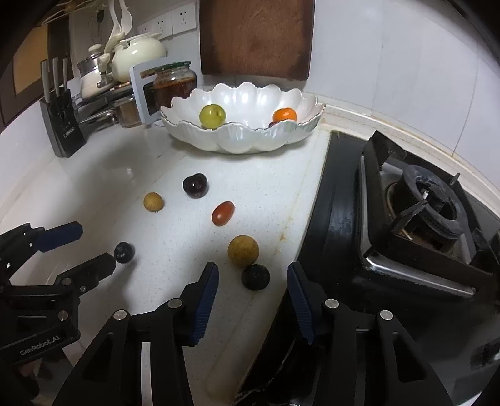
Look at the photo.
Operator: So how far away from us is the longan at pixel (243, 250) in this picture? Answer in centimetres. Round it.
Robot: 15
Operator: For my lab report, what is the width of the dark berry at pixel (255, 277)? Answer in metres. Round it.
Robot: 0.02
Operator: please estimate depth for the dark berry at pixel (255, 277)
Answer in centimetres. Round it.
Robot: 14
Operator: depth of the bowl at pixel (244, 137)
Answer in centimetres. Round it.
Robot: 22
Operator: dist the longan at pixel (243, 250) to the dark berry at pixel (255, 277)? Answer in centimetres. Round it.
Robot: 2
